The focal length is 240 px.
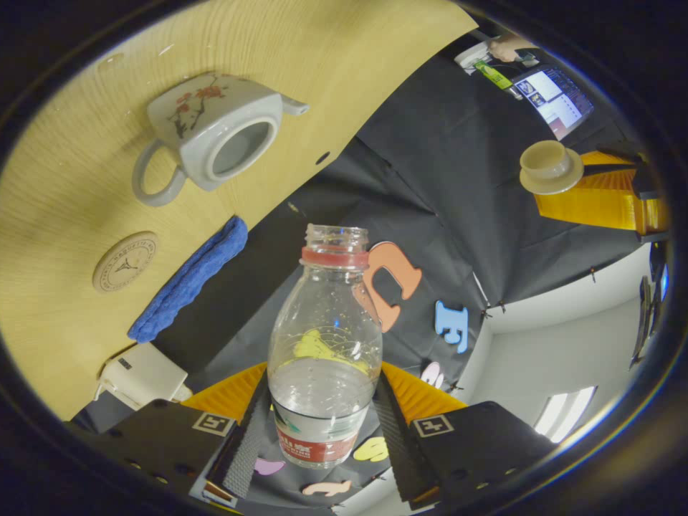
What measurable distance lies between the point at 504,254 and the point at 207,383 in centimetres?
154.5

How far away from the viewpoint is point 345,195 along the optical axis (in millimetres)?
914

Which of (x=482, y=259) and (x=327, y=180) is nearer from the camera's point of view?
(x=327, y=180)

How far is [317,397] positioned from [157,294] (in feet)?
1.378

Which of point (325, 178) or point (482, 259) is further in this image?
point (482, 259)

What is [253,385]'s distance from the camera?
9.7 cm

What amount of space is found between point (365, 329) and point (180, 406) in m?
0.097

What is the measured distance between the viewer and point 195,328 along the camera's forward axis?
525mm

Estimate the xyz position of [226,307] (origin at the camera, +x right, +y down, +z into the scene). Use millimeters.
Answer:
(-334, 162, 587)

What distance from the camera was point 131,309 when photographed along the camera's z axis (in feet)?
0.857

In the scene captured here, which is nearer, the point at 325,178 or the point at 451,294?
the point at 325,178

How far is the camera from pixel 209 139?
0.258 ft

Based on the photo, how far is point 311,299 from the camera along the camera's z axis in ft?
0.356

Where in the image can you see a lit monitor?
[552, 94]

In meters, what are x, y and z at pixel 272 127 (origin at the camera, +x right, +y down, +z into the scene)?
(-0.041, -0.090, 0.115)

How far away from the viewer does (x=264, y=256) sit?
2.232ft

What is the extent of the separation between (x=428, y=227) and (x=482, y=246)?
36.6 cm

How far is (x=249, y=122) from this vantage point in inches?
3.55
